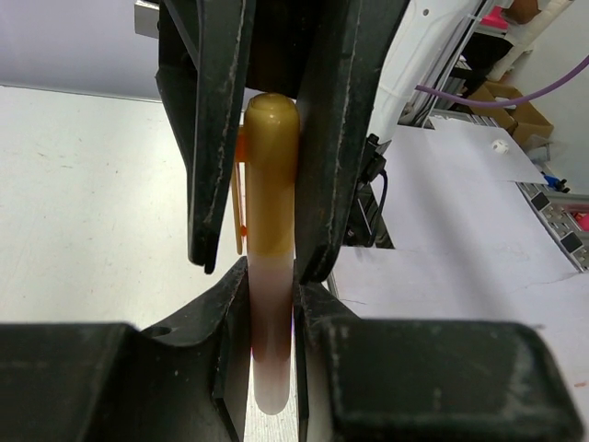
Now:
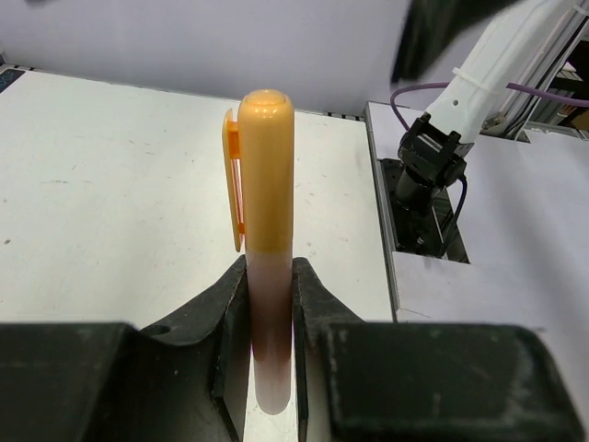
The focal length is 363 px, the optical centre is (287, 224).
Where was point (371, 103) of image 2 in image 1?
hidden
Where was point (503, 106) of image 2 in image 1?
[411, 97]
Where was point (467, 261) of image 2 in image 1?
[392, 247]
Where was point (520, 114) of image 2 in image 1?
[425, 104]
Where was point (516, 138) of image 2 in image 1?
[423, 126]
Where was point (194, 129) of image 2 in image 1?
[113, 136]
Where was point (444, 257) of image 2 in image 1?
[373, 246]
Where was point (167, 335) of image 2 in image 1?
on the gripper
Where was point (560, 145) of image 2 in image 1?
[458, 130]
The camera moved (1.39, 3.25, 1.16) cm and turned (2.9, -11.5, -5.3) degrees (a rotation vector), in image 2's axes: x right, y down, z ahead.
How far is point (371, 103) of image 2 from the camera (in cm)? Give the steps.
In image 1: hidden, so can't triangulate
Depth by eye ≈ 76.0 cm
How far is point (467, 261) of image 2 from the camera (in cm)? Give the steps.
In image 1: (392, 247)
Lens distortion: small
With the camera's turn undone = (392, 247) rotated by (-2.9, 11.5, 5.3) degrees = (474, 282)
Disparity in y = 282 - 261 = 21 px
Pixels from centre = 282 - 224 = 58 px
Depth = (focal length · move down - pixels from centre · move ahead) / disparity = (363 · 3.25 - 58 · 1.16) / 21 = (1179.75 - 67.28) / 21 = 1112.47 / 21 = 53.0 cm
